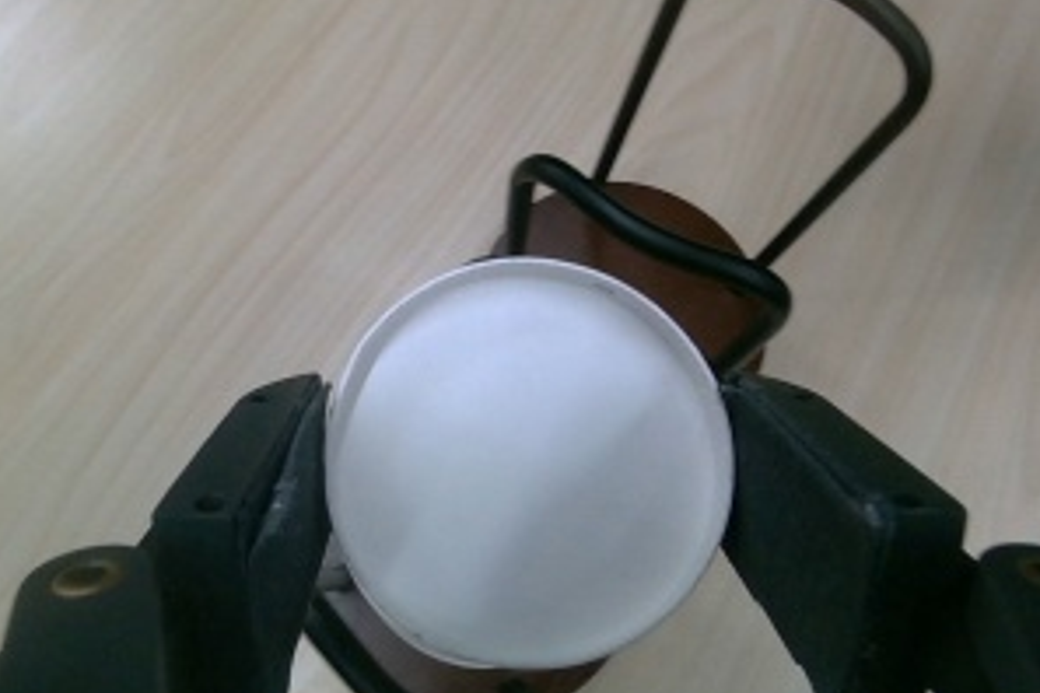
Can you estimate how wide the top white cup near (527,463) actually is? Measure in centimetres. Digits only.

5

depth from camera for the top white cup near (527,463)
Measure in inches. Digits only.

4

